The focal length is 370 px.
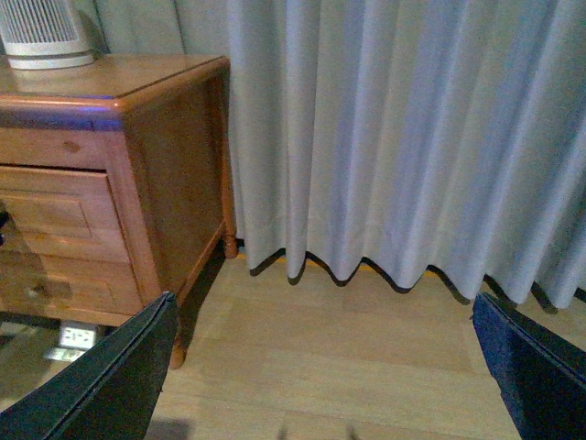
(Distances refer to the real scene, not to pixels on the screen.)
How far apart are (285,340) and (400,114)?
52.1cm

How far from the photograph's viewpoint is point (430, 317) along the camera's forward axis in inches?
32.89

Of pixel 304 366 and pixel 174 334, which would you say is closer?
pixel 174 334

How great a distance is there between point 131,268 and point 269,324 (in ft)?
1.20

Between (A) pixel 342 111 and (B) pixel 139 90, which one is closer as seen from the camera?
(B) pixel 139 90

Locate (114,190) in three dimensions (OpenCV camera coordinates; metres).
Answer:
(-0.237, -0.045, 0.482)

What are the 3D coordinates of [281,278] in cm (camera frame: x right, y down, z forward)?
(-3.1, 14.1, 96.1)

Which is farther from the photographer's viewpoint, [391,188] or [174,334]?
[391,188]

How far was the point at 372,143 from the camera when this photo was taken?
708 millimetres

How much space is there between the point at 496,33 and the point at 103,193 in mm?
667

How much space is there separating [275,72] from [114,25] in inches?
13.49

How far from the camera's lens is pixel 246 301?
885mm

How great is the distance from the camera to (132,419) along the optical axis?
3.13 inches

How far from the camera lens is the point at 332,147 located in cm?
77.1

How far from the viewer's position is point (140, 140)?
0.47 meters

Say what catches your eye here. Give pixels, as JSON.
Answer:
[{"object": "nightstand", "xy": [175, 175]}]

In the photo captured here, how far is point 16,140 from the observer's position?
0.46 metres

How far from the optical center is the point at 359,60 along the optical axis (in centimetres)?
65.6
